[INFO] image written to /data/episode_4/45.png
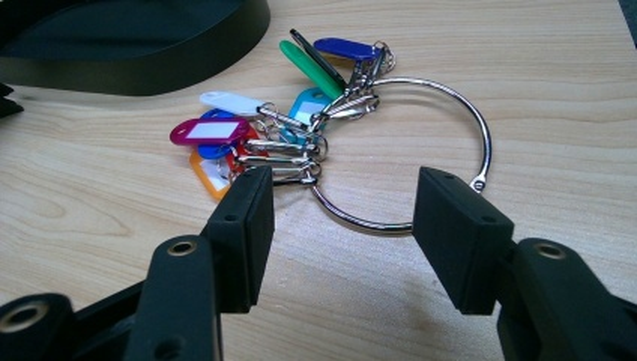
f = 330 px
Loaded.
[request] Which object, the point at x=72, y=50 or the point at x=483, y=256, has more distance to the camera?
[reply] the point at x=72, y=50
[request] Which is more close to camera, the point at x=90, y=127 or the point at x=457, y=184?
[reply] the point at x=457, y=184
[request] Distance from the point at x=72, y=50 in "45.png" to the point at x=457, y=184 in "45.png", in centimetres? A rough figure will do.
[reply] 36 cm
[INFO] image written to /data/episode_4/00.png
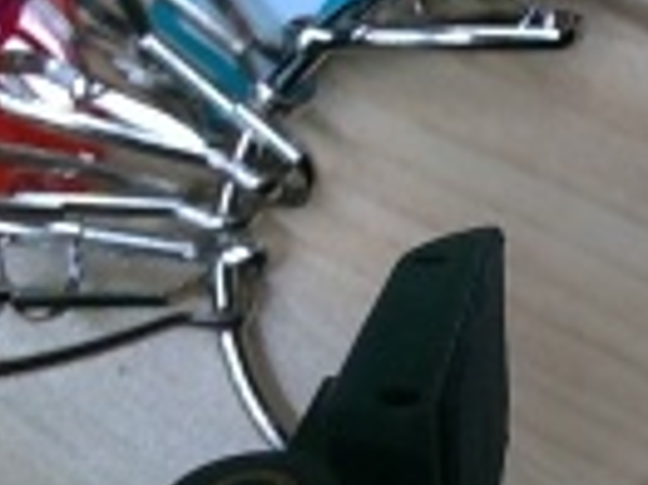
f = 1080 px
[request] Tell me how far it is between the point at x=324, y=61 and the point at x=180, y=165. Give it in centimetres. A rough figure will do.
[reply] 2 cm
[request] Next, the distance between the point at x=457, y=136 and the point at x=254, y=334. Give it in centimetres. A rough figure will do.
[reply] 4 cm
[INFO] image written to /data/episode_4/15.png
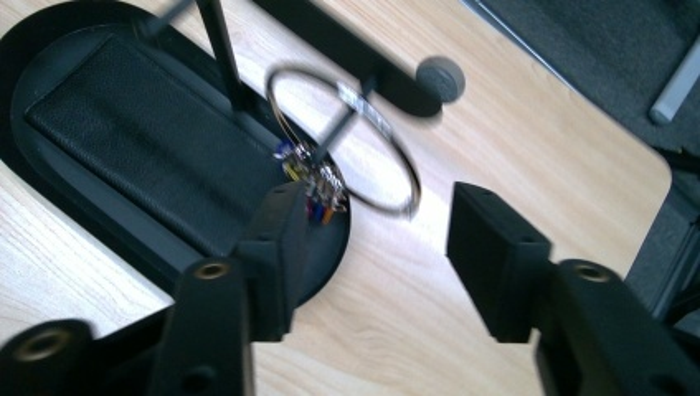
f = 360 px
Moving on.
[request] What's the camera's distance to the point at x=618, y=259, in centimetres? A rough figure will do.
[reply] 33 cm
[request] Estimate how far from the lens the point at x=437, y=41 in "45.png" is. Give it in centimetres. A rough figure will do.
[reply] 21 cm
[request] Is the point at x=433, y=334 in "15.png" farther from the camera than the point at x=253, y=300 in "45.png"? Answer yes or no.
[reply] yes
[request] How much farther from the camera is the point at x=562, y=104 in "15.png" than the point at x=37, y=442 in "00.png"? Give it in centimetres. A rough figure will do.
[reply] 19 cm
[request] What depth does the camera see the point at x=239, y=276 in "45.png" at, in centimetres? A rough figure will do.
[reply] 7 cm
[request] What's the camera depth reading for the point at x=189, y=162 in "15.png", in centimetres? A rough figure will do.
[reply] 29 cm
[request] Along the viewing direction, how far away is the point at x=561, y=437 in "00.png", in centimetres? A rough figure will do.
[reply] 15 cm
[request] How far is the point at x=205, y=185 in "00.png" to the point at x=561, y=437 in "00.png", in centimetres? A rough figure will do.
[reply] 6 cm
